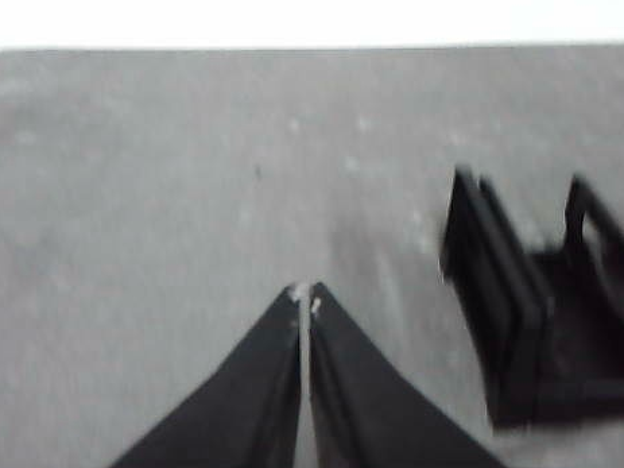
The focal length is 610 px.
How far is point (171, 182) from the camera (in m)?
0.483
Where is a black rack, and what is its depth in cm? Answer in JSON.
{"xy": [565, 306], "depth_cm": 35.6}
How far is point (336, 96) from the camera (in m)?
0.615
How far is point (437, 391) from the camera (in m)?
0.312
